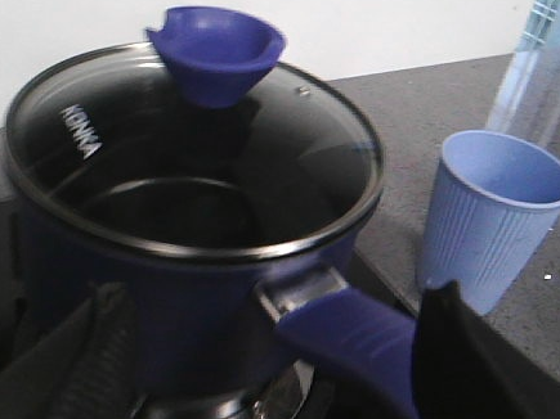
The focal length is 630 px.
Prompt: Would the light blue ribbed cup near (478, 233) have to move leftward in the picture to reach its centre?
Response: yes

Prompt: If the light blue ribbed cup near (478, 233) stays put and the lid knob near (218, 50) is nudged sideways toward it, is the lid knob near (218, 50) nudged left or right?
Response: right

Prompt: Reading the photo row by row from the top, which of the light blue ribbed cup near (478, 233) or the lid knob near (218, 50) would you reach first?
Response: the lid knob

